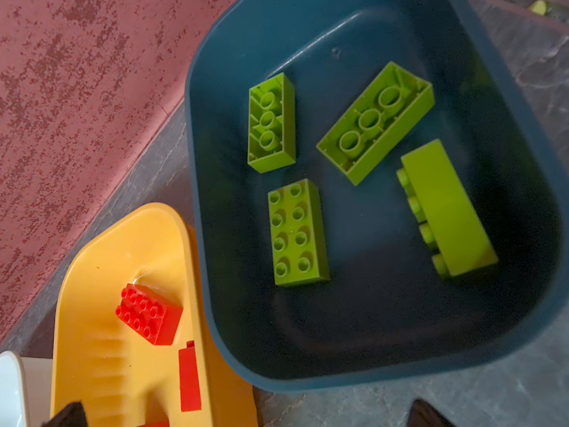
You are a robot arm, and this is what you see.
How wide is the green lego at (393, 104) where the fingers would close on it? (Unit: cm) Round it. 4
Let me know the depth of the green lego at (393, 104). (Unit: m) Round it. 0.20
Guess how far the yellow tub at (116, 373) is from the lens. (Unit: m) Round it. 0.30
